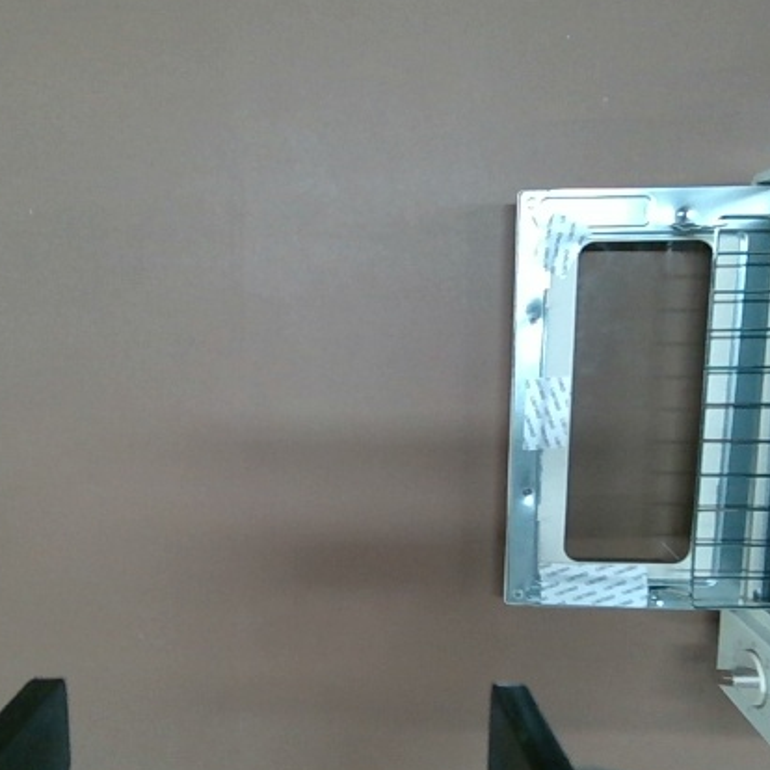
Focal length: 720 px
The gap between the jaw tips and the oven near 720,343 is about 436mm.
